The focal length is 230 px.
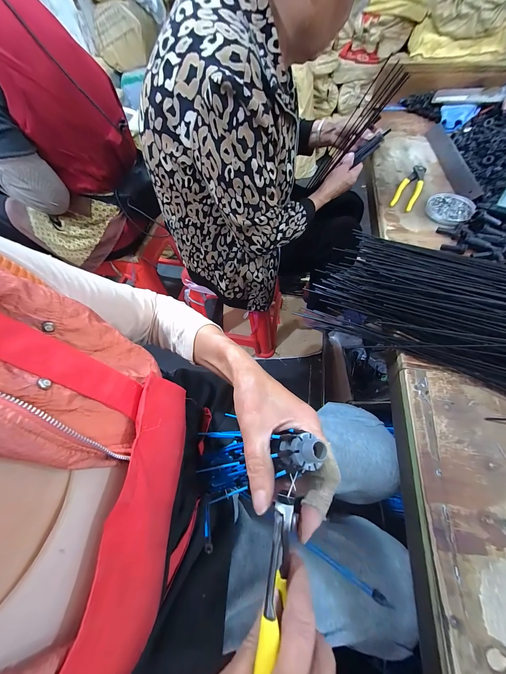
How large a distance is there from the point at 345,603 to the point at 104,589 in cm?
28.7

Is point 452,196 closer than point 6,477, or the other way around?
point 6,477

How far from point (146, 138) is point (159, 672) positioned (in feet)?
2.75

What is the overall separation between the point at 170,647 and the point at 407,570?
311mm

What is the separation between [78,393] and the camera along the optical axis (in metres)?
0.17

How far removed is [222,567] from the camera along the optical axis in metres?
0.32

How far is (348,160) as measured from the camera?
59.7 centimetres

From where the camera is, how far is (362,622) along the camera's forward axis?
10.31 inches

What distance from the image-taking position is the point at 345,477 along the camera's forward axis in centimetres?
34.5

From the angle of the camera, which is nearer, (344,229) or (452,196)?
(452,196)

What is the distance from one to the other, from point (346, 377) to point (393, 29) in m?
1.92

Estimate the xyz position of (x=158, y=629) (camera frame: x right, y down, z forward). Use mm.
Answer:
(-116, 361, 287)

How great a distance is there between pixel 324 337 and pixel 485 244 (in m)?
0.60

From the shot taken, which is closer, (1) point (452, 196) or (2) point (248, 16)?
(2) point (248, 16)

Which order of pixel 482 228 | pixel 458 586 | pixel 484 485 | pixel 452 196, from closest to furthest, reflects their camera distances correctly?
1. pixel 458 586
2. pixel 484 485
3. pixel 482 228
4. pixel 452 196

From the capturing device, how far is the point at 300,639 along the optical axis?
5.22 inches

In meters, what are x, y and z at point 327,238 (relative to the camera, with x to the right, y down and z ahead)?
(0.216, -0.287, 0.680)

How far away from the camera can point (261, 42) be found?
1.161 feet

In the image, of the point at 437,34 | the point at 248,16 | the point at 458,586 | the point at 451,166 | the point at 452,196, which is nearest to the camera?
the point at 458,586

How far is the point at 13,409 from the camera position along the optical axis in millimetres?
124

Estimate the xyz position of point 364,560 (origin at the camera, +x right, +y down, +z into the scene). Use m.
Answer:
(0.138, 0.277, 0.289)

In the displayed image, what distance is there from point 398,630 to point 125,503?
348 millimetres

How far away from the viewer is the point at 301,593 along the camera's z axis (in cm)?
15.3
